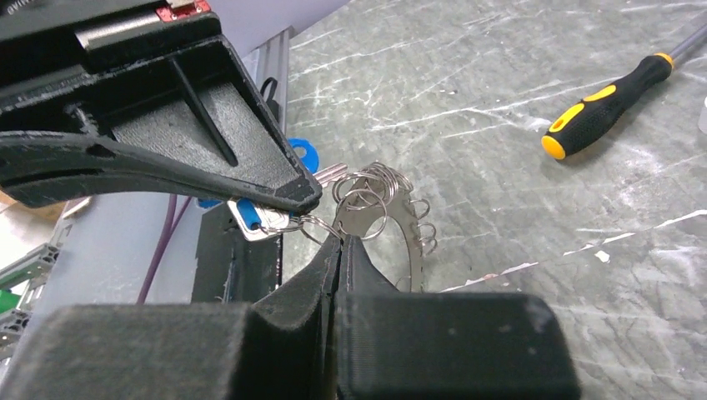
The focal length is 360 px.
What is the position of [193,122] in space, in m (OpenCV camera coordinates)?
(-0.069, -0.031, 0.148)

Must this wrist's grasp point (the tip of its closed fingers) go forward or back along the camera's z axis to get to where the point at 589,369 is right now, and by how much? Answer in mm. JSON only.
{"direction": "forward", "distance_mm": 52}

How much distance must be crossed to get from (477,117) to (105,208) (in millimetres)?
649

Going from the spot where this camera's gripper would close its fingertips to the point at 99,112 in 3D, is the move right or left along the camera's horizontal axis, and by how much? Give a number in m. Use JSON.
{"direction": "left", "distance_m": 0.095}

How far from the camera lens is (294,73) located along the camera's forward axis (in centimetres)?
55.0

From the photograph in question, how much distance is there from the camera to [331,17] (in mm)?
587

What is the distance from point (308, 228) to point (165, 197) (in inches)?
11.93

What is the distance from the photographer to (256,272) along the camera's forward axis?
1.215 feet

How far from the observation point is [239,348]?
33 mm

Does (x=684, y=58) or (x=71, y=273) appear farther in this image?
(x=71, y=273)

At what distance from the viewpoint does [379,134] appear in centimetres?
38.5

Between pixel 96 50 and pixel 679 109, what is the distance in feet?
1.103

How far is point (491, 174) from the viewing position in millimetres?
294

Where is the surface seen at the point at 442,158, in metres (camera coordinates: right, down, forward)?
(0.074, -0.036, 0.327)

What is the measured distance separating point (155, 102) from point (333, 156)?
0.263 metres

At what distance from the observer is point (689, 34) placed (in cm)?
27.1

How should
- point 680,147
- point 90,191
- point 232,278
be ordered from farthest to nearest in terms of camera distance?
point 232,278
point 680,147
point 90,191

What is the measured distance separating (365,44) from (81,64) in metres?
0.407

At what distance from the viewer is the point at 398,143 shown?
0.365 meters

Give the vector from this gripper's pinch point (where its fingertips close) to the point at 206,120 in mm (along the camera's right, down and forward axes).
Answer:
(-56, -50, -4)

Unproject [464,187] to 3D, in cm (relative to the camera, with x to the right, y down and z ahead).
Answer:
(8.7, -0.9, 30.1)

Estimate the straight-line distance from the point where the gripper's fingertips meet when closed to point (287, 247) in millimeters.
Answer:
231

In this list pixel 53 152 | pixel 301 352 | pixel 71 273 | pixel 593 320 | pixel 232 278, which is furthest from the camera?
pixel 71 273

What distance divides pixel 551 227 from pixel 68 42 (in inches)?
10.91

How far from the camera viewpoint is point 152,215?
0.537 meters

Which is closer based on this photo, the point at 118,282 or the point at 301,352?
the point at 301,352
